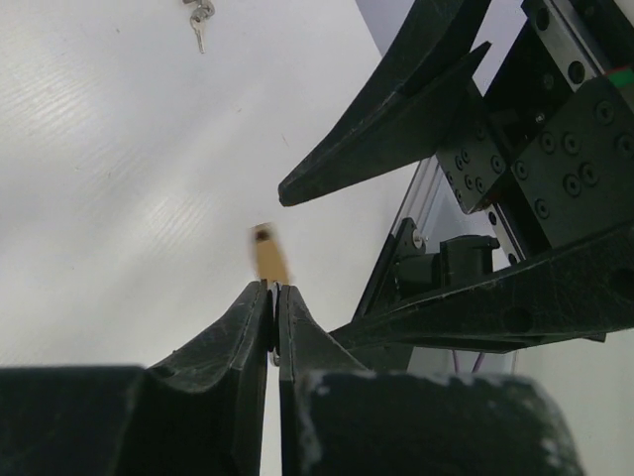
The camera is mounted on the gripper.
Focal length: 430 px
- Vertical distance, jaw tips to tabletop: 19.3 cm.
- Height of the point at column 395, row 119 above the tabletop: 22.7 cm.
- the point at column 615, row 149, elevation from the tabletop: 29.0 cm.
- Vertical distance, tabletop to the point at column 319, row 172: 19.1 cm.
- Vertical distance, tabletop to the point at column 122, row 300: 0.0 cm.
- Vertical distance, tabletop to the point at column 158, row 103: 0.0 cm.
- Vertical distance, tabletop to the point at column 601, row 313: 28.3 cm.
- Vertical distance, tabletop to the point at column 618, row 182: 28.9 cm.
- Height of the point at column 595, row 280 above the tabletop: 28.3 cm.
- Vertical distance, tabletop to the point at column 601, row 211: 28.5 cm.
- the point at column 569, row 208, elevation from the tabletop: 27.6 cm.
